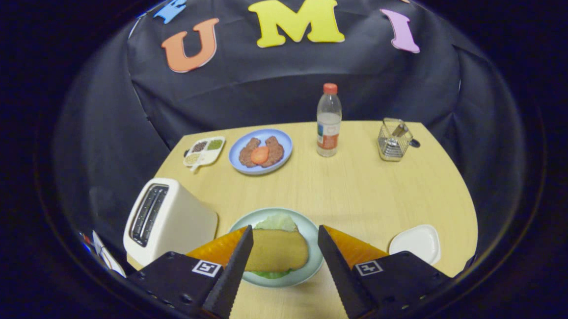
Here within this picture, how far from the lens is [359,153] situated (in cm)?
45.2

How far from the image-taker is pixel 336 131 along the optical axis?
38.2 centimetres

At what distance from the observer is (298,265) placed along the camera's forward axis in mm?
221

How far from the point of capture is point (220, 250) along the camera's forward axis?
0.291 ft

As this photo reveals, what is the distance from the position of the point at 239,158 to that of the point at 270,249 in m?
0.332

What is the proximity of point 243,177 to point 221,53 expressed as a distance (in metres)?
0.599

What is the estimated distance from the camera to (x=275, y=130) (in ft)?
1.794

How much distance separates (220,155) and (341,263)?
0.536 meters

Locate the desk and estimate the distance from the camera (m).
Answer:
(357, 191), 0.351 m

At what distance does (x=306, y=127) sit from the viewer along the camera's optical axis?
1.937 feet

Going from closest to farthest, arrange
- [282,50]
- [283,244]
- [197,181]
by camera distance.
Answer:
[283,244], [197,181], [282,50]

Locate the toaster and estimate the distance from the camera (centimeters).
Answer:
(168,219), 18.1 centimeters

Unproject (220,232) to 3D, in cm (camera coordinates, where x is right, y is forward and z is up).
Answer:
(-15.1, 31.3, -19.7)

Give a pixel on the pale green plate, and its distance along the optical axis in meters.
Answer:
[313,270], 0.213 meters

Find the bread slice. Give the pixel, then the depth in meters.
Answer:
(277, 249), 0.248 meters

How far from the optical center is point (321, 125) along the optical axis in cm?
38.4

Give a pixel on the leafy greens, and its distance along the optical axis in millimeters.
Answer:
[278, 222], 301 millimeters

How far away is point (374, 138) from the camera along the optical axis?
491 millimetres

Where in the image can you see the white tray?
(415, 244)

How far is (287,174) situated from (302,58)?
528mm

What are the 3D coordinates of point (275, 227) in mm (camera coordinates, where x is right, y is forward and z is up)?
(-18, 291, -157)

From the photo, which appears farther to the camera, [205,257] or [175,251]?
[175,251]

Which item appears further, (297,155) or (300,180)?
(297,155)
